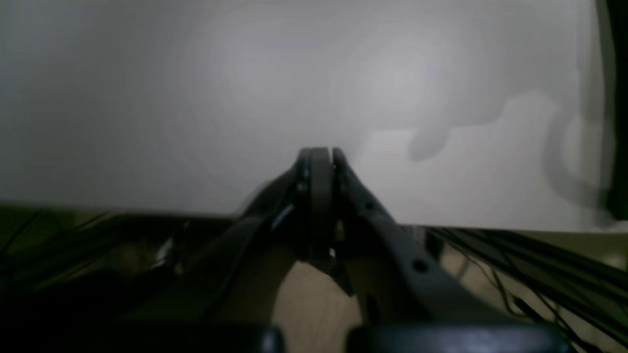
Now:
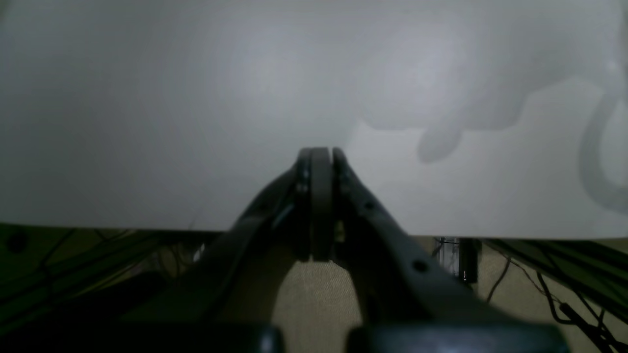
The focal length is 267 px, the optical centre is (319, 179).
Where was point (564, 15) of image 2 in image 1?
[530, 33]
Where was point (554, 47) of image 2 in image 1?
[521, 59]
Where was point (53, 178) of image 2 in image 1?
[24, 153]
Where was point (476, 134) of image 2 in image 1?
[454, 131]
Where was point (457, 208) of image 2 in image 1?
[435, 197]
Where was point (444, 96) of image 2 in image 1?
[427, 95]
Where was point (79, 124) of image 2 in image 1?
[58, 97]
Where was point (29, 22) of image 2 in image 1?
out of view
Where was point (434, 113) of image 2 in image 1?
[418, 109]
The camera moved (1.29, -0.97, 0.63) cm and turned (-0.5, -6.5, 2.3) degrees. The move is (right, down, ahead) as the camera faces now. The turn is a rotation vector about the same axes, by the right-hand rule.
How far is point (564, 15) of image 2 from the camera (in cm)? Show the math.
Match in image 1: (530, 33)
Lens distortion: too large to triangulate
Estimated depth: about 14.1 cm
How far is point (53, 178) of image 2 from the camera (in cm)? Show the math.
Match in image 1: (24, 153)
Lens distortion: too large to triangulate
Estimated depth: about 17.1 cm
